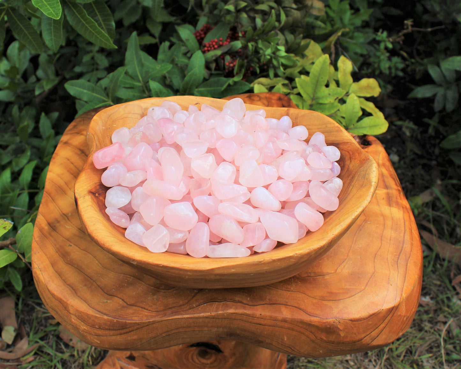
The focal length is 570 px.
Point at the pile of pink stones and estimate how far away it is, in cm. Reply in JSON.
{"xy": [218, 181], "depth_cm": 54.2}
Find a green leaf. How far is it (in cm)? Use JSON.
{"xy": [134, 58], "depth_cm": 77.1}
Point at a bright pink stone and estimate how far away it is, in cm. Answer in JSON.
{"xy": [227, 251], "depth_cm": 49.7}
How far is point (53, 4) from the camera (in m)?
0.581
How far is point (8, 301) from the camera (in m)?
0.817
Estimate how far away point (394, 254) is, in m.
0.581
